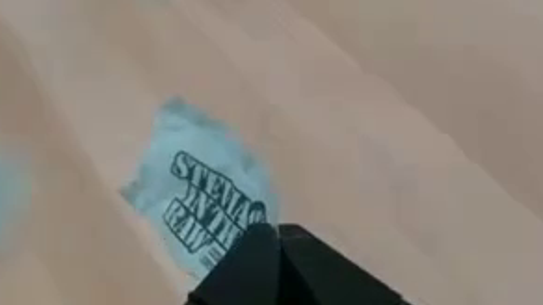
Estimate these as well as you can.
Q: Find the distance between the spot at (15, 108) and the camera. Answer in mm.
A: 329 mm
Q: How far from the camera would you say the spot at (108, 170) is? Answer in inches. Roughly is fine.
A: 12 in
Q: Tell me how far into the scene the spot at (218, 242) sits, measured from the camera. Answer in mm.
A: 269 mm
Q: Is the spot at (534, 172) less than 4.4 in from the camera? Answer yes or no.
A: No
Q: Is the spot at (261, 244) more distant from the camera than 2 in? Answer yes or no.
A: Yes
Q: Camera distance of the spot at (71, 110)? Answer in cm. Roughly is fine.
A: 32 cm
